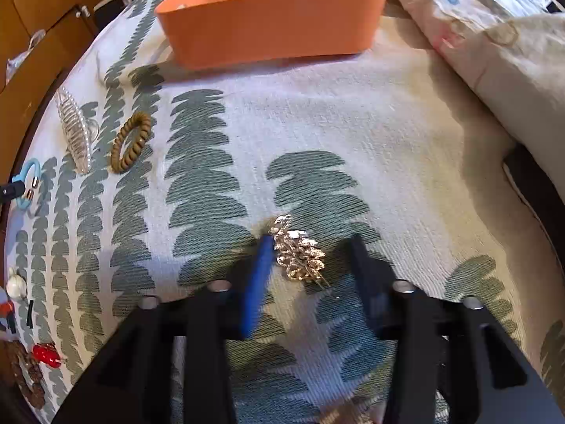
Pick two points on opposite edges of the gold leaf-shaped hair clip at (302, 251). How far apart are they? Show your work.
Real span ~ 2.2 cm
Opposite edges: (282, 267), (316, 241)
Span in the image = sqrt((316 - 282)**2 + (267 - 241)**2) = 43 px
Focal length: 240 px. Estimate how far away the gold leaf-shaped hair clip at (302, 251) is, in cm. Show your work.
Distance from the camera = focal length * real span / span in the image = 240 * 2.2 / 43 = 12.3 cm
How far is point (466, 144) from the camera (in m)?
0.154
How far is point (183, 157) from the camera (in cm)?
14.4
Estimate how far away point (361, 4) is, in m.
0.144
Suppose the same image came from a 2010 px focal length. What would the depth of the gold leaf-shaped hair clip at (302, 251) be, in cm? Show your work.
Distance from the camera = focal length * real span / span in the image = 2010 * 2.2 / 43 = 102.8 cm
